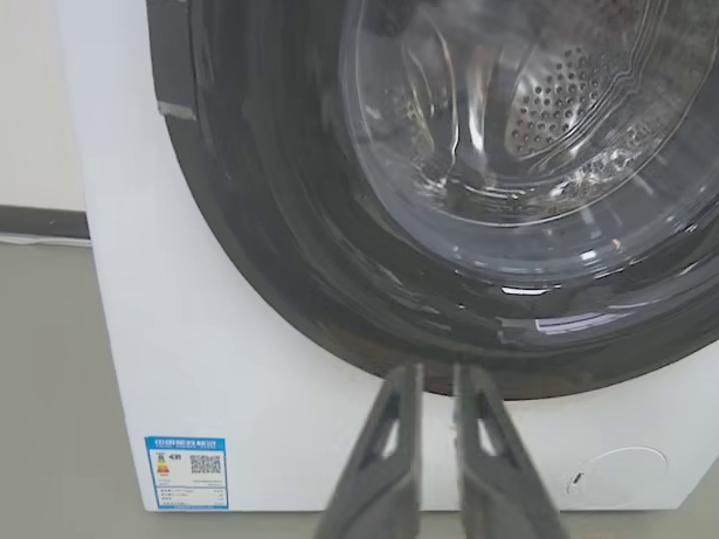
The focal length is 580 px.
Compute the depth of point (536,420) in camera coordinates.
Roughly 0.485 metres

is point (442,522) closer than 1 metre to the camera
Yes

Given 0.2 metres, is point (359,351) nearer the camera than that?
No

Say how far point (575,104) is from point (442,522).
Roughly 0.411 metres

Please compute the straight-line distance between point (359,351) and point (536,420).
Roughly 0.191 metres

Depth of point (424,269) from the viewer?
Roughly 0.394 metres

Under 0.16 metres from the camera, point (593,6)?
No

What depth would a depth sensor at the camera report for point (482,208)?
Roughly 0.406 metres

